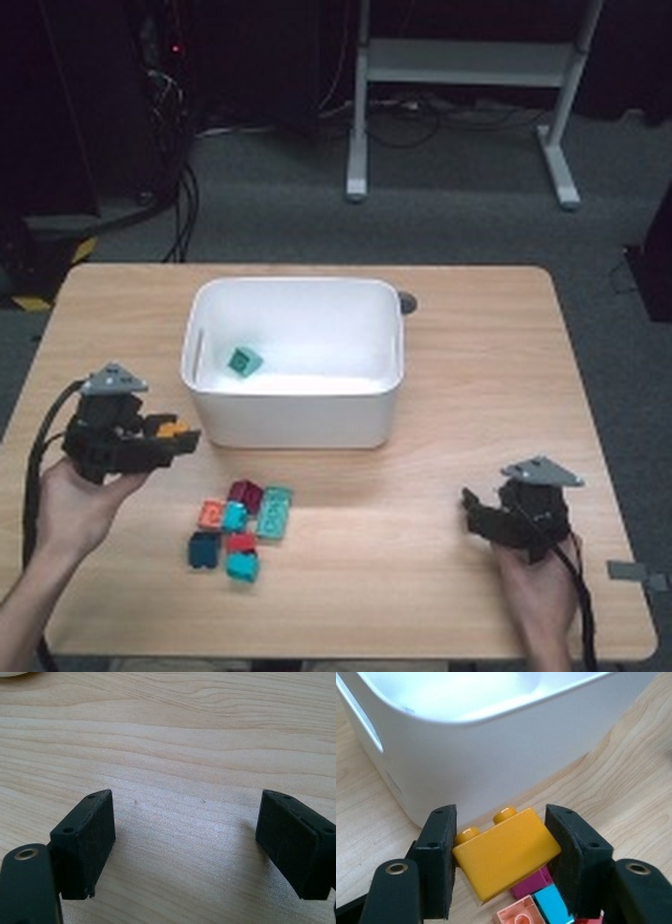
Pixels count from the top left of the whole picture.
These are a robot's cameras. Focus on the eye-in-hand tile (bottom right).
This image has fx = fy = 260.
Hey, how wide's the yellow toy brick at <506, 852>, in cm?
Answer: 2.0 cm
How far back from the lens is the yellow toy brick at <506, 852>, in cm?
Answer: 8.9 cm
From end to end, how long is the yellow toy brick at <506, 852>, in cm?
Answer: 3.4 cm
